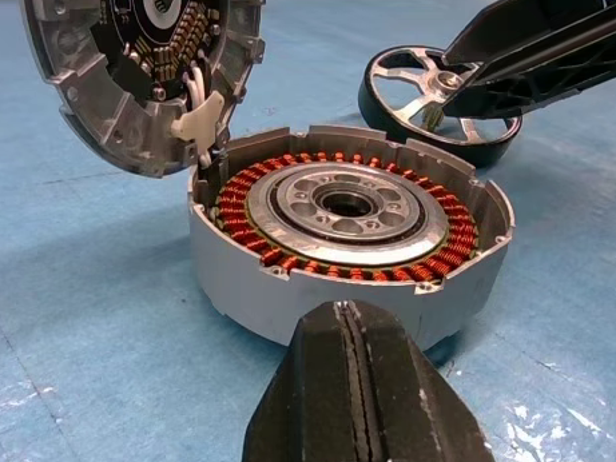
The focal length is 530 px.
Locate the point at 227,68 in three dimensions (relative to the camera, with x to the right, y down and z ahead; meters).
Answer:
(-0.025, -0.050, 0.164)

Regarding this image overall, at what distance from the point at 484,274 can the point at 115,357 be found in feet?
0.321

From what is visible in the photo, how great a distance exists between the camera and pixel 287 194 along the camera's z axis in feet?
0.520

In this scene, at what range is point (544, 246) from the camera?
0.208 m

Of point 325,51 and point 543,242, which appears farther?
point 325,51

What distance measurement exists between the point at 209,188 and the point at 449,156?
8.1 centimetres

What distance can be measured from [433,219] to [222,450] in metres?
0.088

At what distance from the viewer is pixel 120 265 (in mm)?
163

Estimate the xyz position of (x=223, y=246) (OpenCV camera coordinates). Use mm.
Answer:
(-20, 4, 128)

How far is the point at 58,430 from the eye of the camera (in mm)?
114

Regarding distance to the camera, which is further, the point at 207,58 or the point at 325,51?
the point at 325,51

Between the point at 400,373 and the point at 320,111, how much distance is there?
0.777 ft

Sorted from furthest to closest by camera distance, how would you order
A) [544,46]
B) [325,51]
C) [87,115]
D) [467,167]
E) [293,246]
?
[325,51] → [544,46] → [467,167] → [293,246] → [87,115]

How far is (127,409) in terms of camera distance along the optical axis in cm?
12.1

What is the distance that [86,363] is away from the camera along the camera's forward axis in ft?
0.427

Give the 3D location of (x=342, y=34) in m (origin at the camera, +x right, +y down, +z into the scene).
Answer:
(0.028, -0.160, 0.433)

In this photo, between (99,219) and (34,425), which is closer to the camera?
(34,425)

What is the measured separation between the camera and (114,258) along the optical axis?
0.544 feet

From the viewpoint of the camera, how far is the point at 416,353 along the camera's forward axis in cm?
7.7

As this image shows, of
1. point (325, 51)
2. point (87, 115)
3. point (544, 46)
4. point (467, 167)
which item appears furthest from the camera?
point (325, 51)

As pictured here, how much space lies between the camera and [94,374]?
128mm

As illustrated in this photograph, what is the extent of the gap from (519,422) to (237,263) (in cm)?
8.3

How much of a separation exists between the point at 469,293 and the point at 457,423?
0.074m
